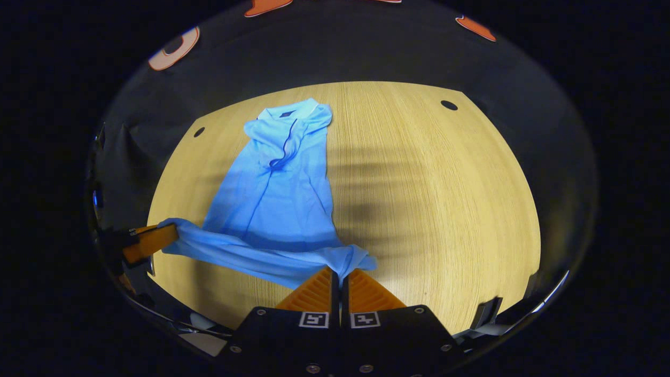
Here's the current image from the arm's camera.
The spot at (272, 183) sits two hundred eighty-three millimetres from the camera.
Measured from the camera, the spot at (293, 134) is three hundred twenty-five millimetres away.
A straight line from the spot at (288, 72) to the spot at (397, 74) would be three hundred thirty-six millimetres long.
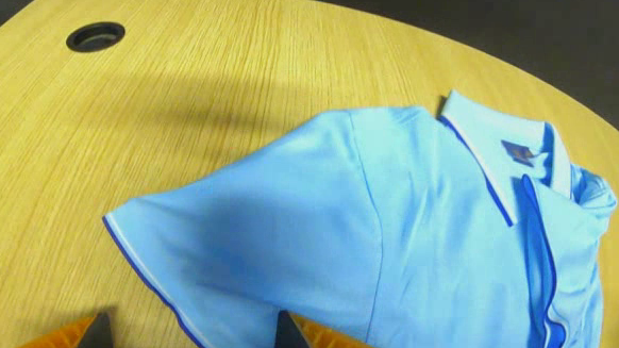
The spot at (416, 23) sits three hundred eighty-eight millimetres from the camera.
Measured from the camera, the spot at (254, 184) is one hundred ninety-four millimetres away.
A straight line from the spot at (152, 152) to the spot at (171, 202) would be forty-five millimetres long.
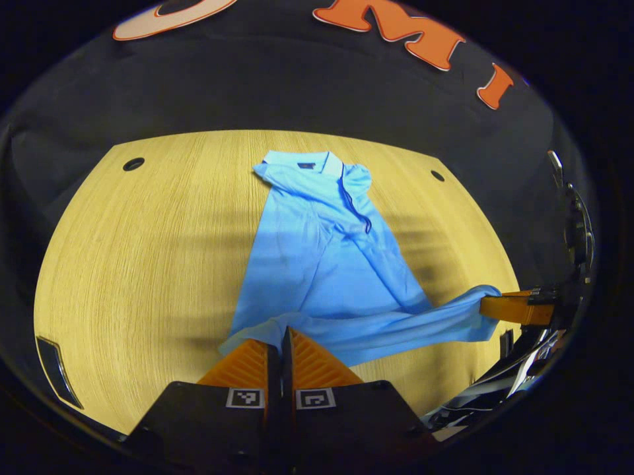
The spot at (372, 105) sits four hundred fifty-eight millimetres from the camera.
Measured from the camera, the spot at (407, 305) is two hundred eighty-one millimetres away.
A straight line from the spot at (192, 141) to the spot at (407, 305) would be six hundred thirty millimetres long.
